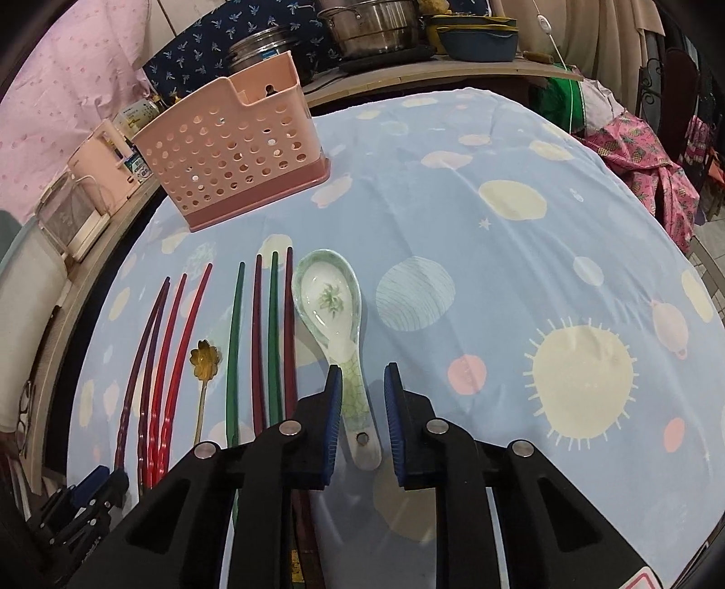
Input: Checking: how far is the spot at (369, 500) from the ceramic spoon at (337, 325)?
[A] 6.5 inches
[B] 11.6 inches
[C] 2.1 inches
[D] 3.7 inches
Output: D
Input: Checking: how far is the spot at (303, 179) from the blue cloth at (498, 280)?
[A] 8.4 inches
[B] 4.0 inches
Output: A
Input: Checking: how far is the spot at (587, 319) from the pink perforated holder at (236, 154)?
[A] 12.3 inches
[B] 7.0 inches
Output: A
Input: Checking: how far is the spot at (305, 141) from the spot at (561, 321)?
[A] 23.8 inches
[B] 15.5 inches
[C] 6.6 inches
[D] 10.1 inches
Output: D
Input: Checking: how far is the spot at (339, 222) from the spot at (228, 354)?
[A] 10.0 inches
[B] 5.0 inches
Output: B
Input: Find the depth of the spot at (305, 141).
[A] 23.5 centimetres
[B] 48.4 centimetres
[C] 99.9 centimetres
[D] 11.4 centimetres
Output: A
